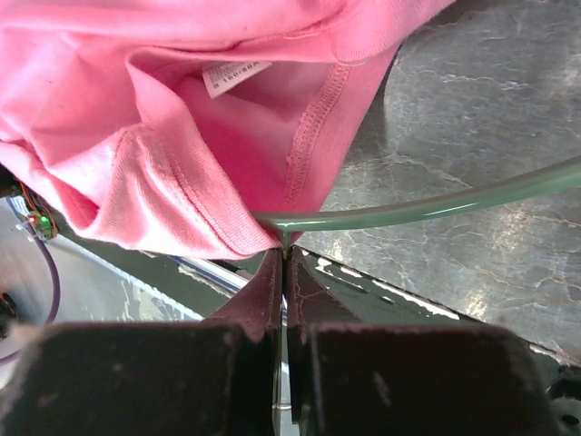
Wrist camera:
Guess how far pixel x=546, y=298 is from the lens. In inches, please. 6.3
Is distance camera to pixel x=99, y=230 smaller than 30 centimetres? yes
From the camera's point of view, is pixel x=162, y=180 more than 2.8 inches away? yes
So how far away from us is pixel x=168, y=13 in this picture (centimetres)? 13.1
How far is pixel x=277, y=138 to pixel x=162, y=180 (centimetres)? 5.7
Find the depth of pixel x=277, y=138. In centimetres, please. 15.8
